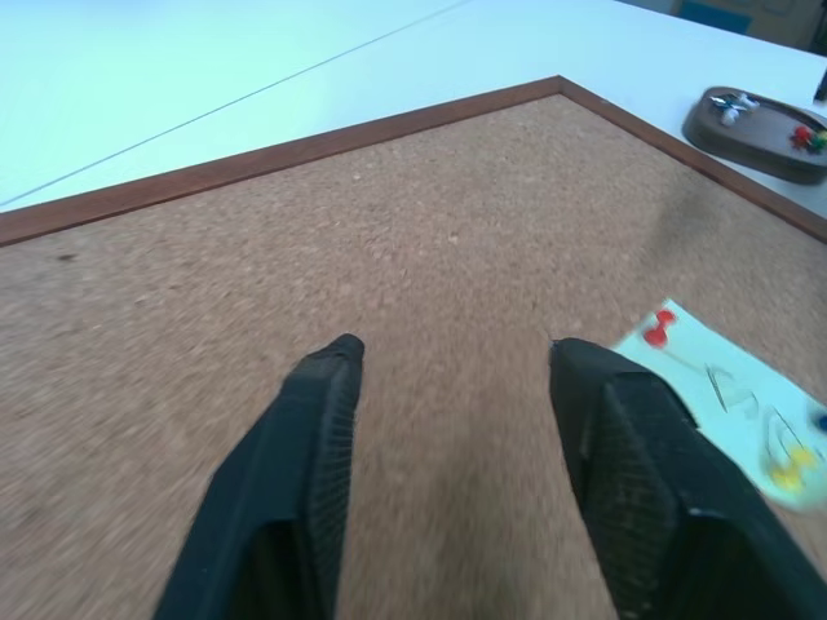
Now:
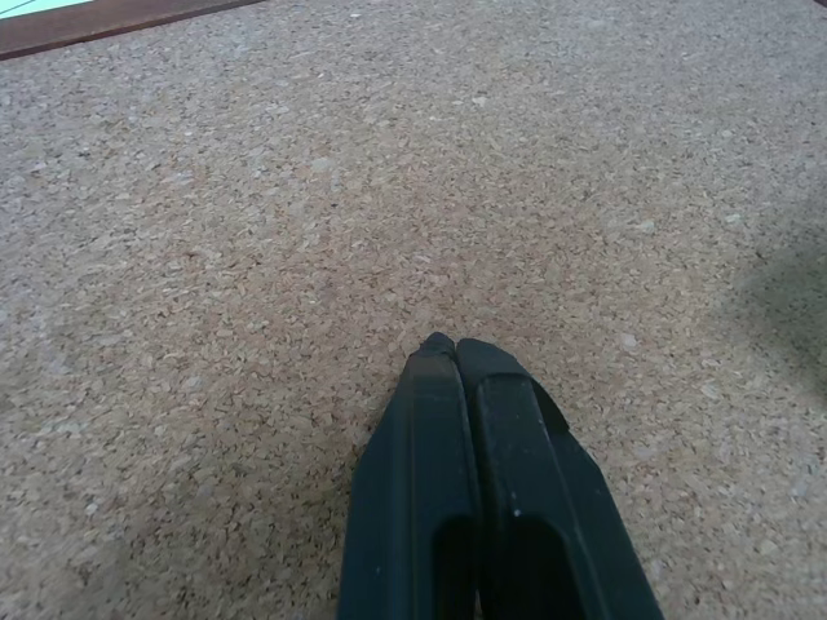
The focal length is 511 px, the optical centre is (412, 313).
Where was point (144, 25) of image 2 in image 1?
[202, 188]
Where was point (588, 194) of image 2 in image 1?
[535, 305]
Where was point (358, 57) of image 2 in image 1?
[363, 209]
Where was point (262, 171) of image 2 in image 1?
[305, 295]
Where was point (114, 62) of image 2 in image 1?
[185, 218]
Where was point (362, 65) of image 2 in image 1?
[366, 215]
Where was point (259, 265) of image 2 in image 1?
hidden
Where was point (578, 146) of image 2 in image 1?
[525, 270]
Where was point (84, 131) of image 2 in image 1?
[170, 269]
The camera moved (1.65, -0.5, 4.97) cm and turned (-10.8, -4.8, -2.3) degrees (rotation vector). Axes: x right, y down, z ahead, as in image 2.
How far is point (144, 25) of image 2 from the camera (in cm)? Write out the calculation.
Match in image 1: (202, 188)
Lens distortion: small
Corrected for the turn = (202, 188) rotated by (10.8, 4.8, 2.3) degrees = (246, 77)
Parallax in x = 246 - 144 = 102 px
Pixels from centre = 246 - 412 = -166 px
Depth = (focal length * move right - pixels from centre * move ahead) / parallax = (511 * 1.65 - (-166) * 4.97) / 102 = (843.15 - (-825.02)) / 102 = 1668.17 / 102 = 16.4 cm
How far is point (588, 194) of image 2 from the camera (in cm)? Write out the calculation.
Match in image 1: (535, 305)
Lens distortion: small
Corrected for the turn = (535, 305) rotated by (10.8, 4.8, 2.3) degrees = (587, 212)
Parallax in y = 212 - 194 = 18 px
Pixels from centre = 212 - 313 = -101 px
Depth = (focal length * move down - pixels from centre * move ahead) / parallax = (511 * (-0.5) - (-101) * 4.97) / 18 = (-255.5 - (-501.97)) / 18 = 246.47 / 18 = 13.7 cm
